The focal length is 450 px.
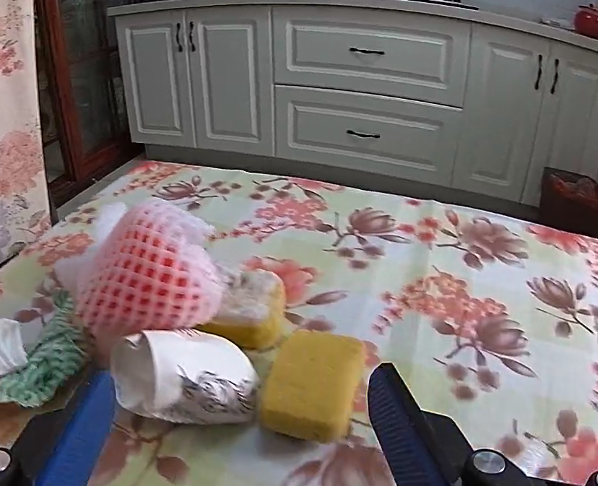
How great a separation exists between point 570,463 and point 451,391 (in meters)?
0.10

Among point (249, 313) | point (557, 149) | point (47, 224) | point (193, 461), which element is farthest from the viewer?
point (557, 149)

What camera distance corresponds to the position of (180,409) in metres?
0.23

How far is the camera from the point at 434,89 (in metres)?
1.50

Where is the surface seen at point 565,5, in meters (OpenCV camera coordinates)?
(1.243, -1.072, 1.544)

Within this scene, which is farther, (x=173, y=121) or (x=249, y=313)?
(x=173, y=121)

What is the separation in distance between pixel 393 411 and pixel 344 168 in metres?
1.73

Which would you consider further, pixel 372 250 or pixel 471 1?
pixel 471 1

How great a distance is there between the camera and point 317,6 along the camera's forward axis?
147.1 centimetres

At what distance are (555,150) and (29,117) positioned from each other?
5.368 feet

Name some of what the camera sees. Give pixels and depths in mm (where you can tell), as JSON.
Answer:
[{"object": "floral tablecloth", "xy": [528, 364], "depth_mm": 283}, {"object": "pink foam fruit net", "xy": [145, 284]}, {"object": "yellow sponge", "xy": [315, 385], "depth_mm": 232}]

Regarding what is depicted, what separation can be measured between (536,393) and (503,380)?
2.6 centimetres

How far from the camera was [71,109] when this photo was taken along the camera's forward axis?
1.80 metres

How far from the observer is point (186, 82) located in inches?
70.68

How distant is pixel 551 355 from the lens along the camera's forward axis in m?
0.29

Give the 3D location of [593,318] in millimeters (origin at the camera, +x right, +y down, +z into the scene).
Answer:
(259, 61, 322)

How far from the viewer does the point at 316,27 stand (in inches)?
59.70

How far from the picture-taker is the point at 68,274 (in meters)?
0.29
